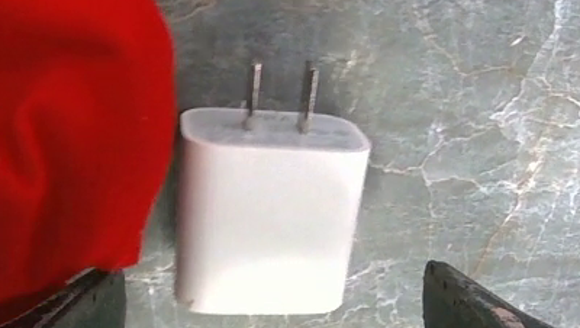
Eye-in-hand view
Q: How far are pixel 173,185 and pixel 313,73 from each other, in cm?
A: 4.5 centimeters
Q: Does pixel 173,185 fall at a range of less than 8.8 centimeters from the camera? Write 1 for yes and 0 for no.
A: 0
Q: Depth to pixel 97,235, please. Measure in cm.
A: 11.3 centimeters
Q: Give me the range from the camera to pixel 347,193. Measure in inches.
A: 5.5 inches
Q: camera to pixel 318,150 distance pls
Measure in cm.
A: 13.5 centimeters
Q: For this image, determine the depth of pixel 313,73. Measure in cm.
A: 15.4 centimeters
